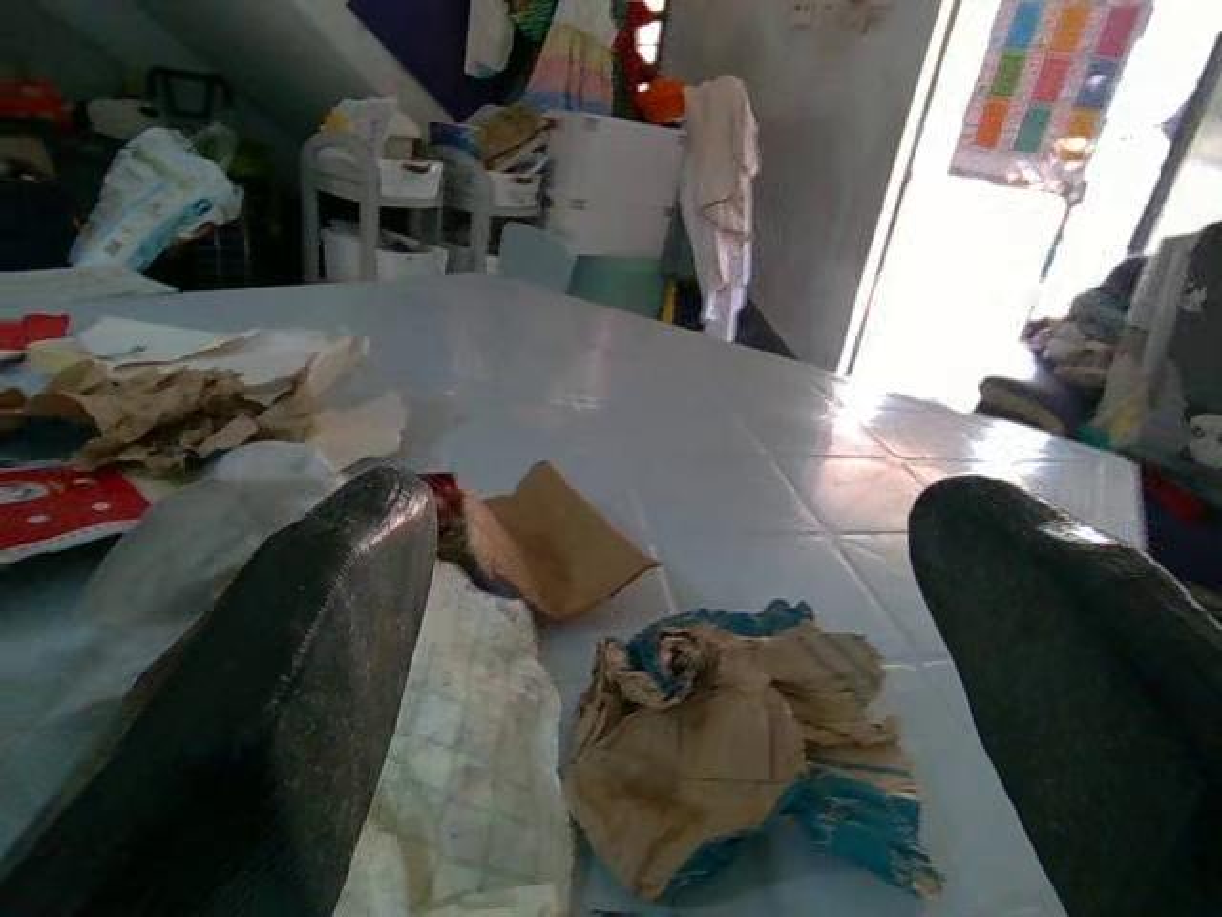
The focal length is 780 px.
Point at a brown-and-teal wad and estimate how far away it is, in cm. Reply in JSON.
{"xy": [736, 755], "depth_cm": 20.6}
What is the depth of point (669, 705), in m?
0.225
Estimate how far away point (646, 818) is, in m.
0.203
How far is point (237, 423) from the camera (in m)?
0.368
